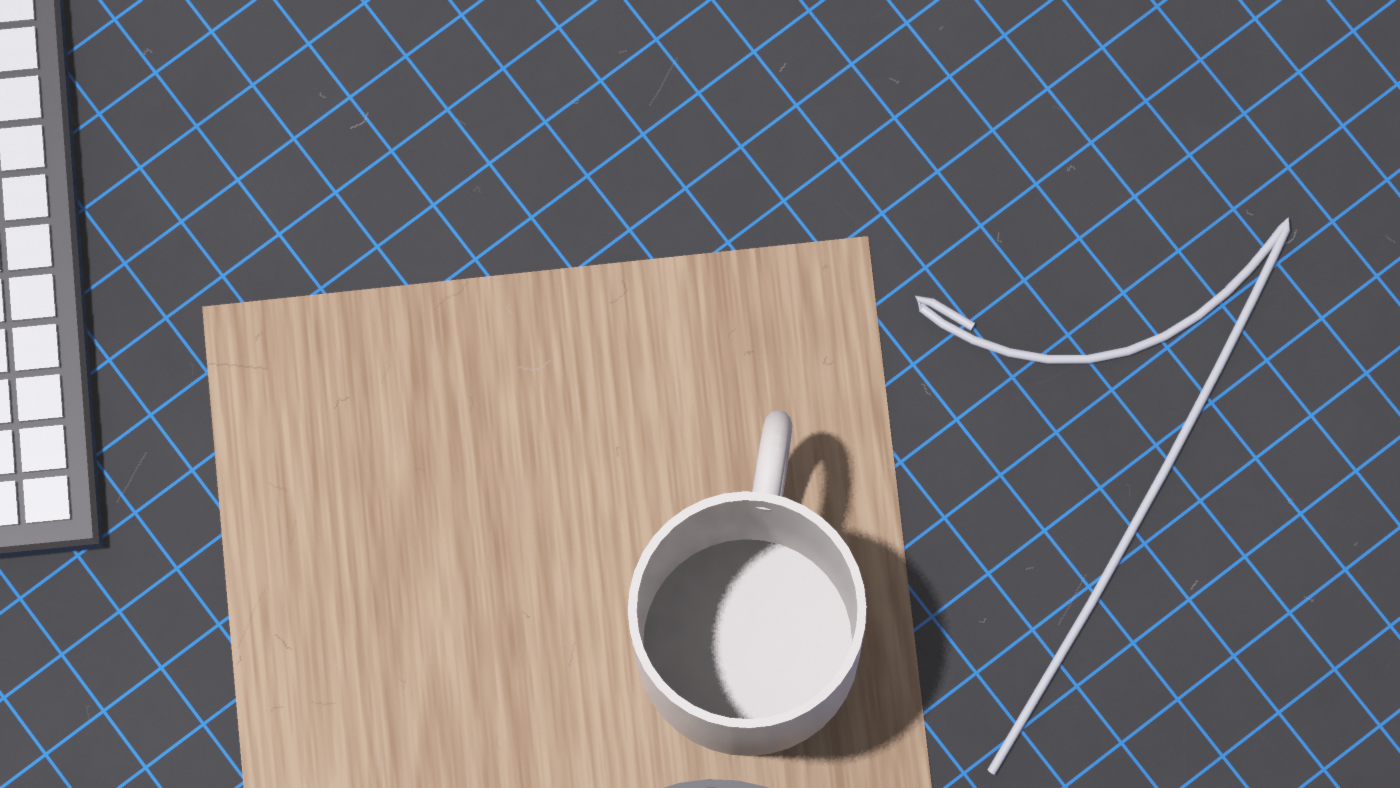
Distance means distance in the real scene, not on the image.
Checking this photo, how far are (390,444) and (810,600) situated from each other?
0.545 feet

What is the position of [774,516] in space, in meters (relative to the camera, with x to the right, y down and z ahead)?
(0.026, 0.043, 1.538)

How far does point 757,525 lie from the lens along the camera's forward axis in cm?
156.5

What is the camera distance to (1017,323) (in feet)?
5.31

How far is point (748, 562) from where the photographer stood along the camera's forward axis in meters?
1.60

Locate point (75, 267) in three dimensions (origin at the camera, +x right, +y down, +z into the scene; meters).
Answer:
(-0.231, -0.047, 1.613)

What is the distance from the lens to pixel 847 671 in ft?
4.92

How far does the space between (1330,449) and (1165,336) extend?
0.242ft

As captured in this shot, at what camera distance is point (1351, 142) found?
162.9 centimetres

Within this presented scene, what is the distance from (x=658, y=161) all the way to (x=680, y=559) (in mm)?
154

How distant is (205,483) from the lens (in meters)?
1.61

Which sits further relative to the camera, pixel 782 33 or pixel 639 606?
pixel 782 33

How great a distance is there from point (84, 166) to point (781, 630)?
1.034 feet

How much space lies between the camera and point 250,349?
1619mm

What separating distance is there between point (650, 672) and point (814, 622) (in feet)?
0.36

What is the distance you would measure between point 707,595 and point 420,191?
18.7 cm

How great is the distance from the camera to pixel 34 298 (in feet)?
5.27

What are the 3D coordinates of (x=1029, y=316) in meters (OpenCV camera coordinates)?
(0.123, -0.029, 1.619)

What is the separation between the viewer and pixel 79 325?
5.279ft
